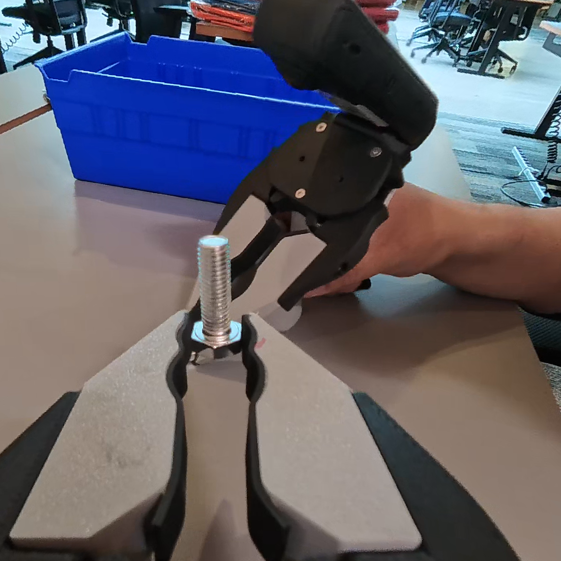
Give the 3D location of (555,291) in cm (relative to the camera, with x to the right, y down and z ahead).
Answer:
(21.2, 1.5, 35.8)

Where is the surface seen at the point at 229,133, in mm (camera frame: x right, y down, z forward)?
(-51, -126, 378)

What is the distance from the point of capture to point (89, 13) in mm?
4824

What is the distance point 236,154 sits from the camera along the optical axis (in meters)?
0.389

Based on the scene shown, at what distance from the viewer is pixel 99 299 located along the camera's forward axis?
275 mm

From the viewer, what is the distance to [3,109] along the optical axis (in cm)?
55.9

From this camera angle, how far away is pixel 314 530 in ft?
0.199

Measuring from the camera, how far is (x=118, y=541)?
55 millimetres

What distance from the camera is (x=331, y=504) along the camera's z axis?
0.214 feet

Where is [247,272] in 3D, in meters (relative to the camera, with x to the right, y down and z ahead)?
(-0.025, -0.003, 0.263)

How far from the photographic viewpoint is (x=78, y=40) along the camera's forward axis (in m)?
3.973

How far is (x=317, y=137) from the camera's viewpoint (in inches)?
9.92

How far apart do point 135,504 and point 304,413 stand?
0.041 metres

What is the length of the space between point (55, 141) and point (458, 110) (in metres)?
4.464
